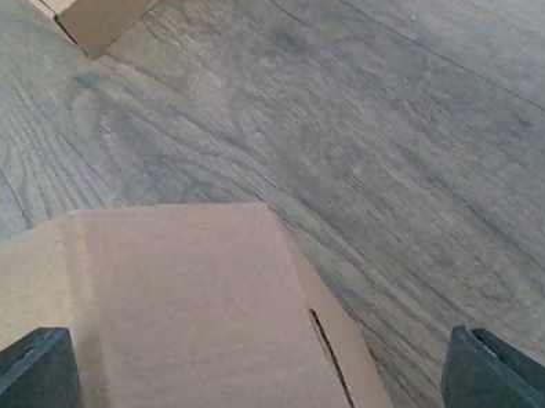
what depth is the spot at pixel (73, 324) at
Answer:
Approx. 10.4 cm.
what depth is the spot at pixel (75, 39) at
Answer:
Approx. 43.4 cm.
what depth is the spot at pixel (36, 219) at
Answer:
Approx. 40.3 cm.
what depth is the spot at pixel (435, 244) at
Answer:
Approx. 31.2 cm.
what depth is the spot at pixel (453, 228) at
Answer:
Approx. 31.3 cm.
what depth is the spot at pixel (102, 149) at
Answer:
Approx. 41.2 cm.
